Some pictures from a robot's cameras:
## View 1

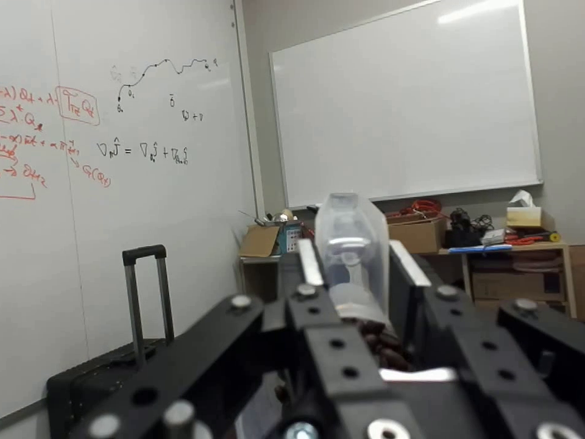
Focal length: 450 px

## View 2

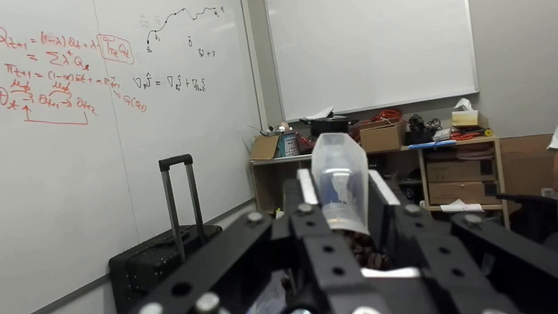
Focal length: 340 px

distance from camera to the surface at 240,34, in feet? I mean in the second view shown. About 9.8 feet.
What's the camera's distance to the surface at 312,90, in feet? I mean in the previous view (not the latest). The surface at 312,90 sits about 9.2 feet away.
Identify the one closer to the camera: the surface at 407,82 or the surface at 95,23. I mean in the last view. The surface at 95,23 is in front.
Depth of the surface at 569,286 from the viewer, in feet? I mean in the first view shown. Estimated at 5.8 feet.
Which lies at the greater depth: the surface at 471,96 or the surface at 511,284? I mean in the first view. The farther one is the surface at 471,96.
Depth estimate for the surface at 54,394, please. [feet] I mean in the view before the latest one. Its depth is about 5.1 feet.
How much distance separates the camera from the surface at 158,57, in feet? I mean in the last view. The depth is 6.9 feet.
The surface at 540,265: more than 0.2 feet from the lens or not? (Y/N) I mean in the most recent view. Y
